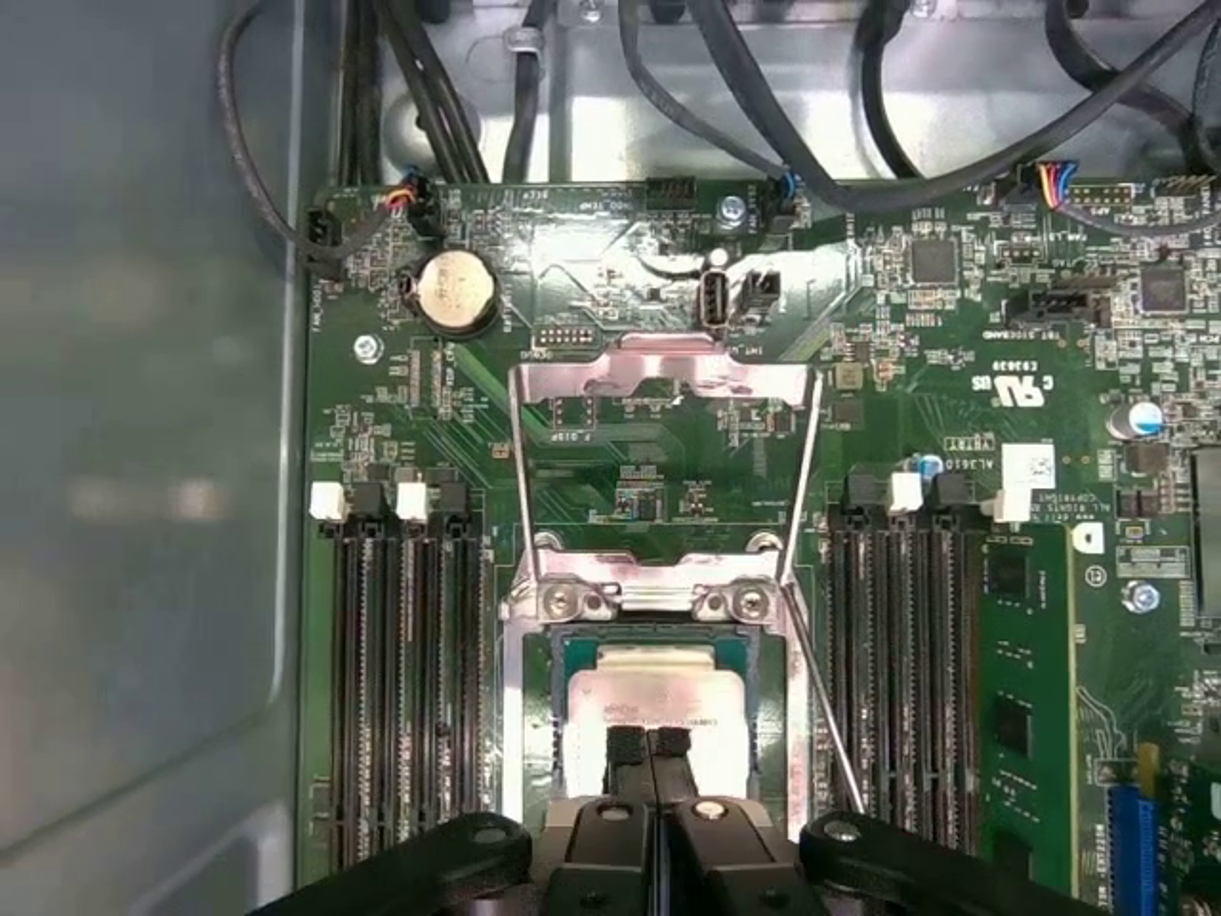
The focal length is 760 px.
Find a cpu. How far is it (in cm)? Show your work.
Location: (661, 684)
Opposite edges: (565, 719), (746, 721)
Apparent size = √((746 - 565)² + (721 - 719)²) = 181 px
Real size ≈ 4.3 cm
Distance = focal length · real size / apparent size = 760 · 4.3 / 181 = 18.1 cm
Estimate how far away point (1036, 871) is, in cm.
15.9
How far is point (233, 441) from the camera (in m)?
0.167
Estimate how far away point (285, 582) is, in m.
0.188
